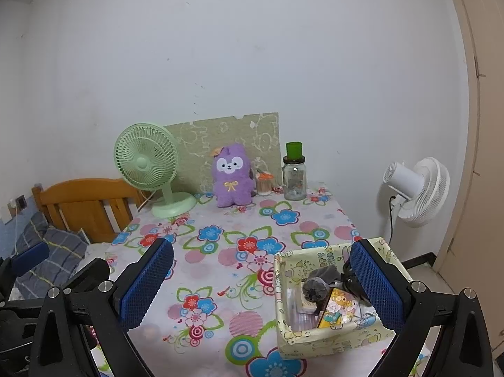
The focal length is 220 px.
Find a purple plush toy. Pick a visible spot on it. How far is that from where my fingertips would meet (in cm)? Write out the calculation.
Where the fingertips would meet: at (262, 238), depth ≈ 12.9 cm
Purple plush toy: at (232, 186), depth ≈ 69.6 cm
Forward = object depth - fingertip depth = 69.6 - 12.9 = 56.7 cm
Right of the fingertips ≈ -9.3 cm
Down from the fingertips ≈ -1.3 cm
Straight-line distance = √(forward² + right² + down²) = √(56.7² + (-9.3)² + (-1.3)²) = 57.5 cm
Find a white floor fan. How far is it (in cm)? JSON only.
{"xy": [422, 186], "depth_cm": 64.3}
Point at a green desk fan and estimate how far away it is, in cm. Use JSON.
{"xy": [145, 150], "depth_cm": 54.9}
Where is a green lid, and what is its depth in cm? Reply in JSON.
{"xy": [293, 147], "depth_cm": 66.2}
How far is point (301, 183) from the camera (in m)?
0.691
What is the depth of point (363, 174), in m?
0.842
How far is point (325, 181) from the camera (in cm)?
84.9
